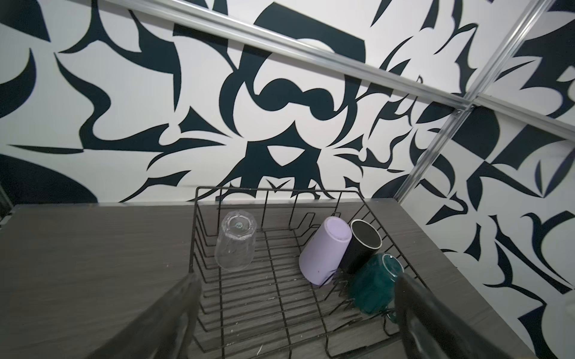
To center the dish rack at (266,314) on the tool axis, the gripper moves 5 cm to the left and 30 cm down.
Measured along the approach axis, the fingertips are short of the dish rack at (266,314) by 16 cm.
